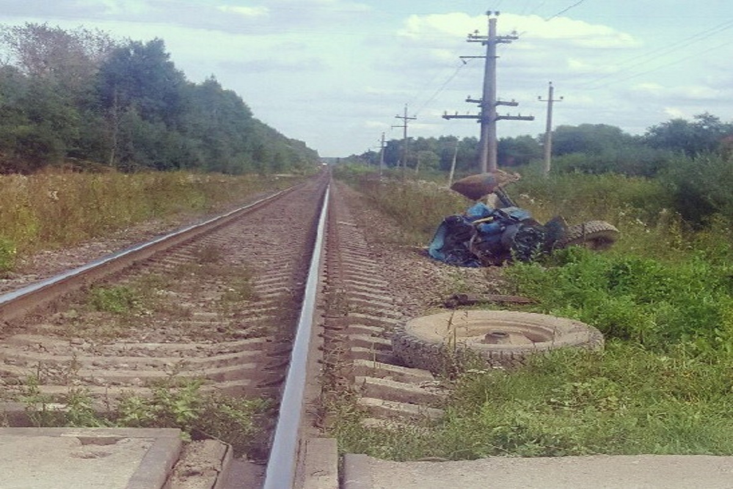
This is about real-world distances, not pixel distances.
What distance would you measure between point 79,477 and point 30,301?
4.50m

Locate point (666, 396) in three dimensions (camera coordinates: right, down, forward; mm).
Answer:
(1739, 881, 5426)

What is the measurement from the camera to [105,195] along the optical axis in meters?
20.4

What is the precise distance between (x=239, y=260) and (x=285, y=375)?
7804 millimetres

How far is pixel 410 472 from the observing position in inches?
155

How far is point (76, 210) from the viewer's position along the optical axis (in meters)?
17.0

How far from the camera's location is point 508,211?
13734mm

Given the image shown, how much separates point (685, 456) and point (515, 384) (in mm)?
1345

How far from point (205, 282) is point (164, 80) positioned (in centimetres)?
3548

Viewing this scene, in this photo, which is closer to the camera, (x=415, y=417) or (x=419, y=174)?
(x=415, y=417)

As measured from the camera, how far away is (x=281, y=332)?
23.5 ft

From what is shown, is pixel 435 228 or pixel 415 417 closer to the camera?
pixel 415 417

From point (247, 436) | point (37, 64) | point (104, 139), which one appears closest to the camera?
point (247, 436)

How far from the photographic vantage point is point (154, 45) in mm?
43656

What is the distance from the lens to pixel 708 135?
50781mm

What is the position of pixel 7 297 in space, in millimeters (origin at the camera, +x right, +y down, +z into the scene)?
(-3006, 443, 7832)

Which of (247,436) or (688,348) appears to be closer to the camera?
(247,436)

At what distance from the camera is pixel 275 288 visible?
990 cm

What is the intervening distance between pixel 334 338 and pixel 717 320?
3019 mm

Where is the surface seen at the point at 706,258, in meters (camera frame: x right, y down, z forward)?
(4.48, 0.19, 12.33)

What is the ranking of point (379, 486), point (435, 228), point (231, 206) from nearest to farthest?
point (379, 486), point (435, 228), point (231, 206)

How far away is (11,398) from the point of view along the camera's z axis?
194 inches

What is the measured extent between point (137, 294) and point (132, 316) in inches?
34.9
